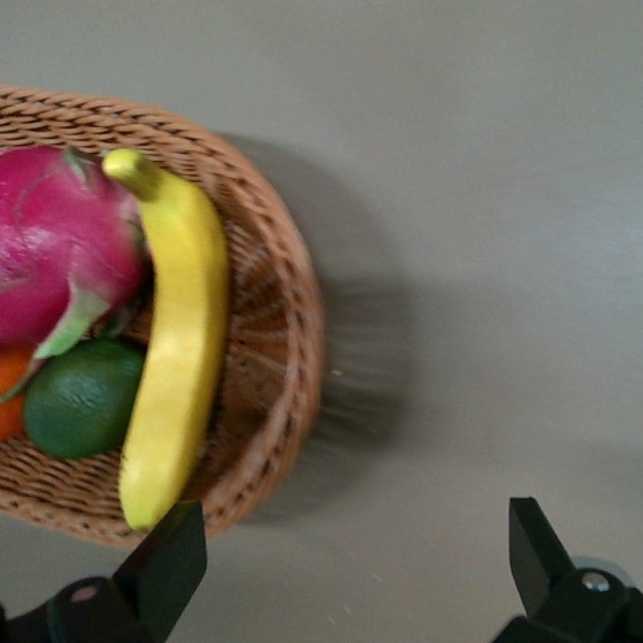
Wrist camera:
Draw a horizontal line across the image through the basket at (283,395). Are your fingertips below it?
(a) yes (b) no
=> a
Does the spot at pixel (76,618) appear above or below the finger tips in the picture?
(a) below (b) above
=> a
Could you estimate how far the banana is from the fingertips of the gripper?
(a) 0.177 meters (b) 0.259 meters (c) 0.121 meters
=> a
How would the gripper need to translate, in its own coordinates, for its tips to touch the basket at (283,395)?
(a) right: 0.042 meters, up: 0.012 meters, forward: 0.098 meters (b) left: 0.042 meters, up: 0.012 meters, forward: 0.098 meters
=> b
